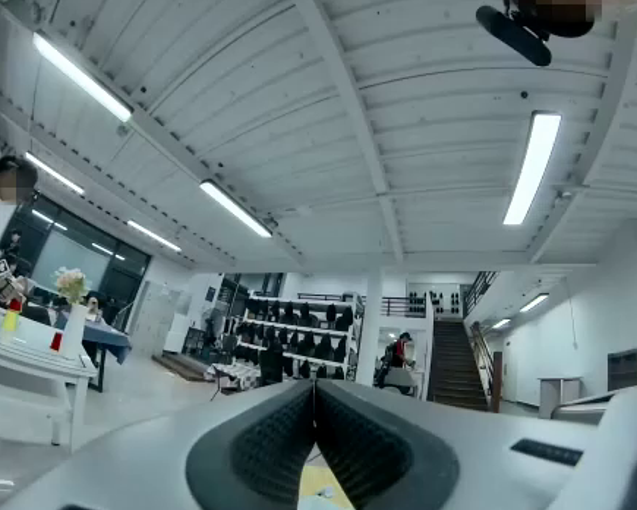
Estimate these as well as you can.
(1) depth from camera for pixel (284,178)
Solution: 253.0 centimetres
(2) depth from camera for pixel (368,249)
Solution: 375.3 centimetres
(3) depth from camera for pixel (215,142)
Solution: 213.6 centimetres
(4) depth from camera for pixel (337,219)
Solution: 309.5 centimetres
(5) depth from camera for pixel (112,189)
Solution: 279.8 centimetres
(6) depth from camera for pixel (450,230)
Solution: 283.2 centimetres
